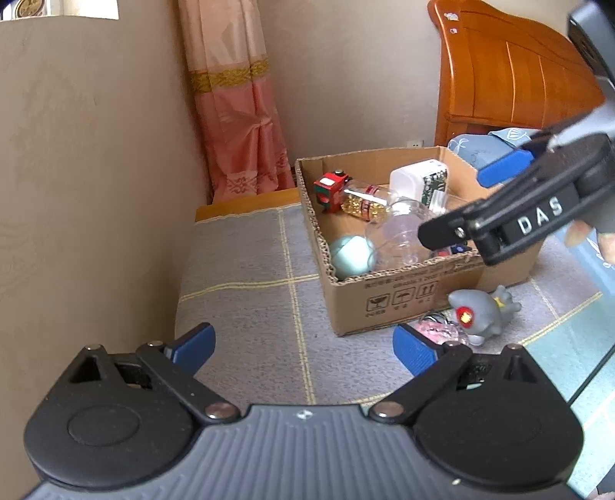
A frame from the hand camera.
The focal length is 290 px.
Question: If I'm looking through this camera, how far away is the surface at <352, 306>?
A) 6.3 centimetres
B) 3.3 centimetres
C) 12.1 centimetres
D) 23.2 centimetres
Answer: D

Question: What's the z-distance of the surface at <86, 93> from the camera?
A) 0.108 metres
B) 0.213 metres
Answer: B

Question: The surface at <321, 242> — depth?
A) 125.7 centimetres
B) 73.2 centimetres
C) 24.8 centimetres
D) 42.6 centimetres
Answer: C

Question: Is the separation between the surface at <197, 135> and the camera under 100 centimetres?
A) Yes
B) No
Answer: A

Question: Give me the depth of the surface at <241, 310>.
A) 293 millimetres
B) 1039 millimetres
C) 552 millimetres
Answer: A

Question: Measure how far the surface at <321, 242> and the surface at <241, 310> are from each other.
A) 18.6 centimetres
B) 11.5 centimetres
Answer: B

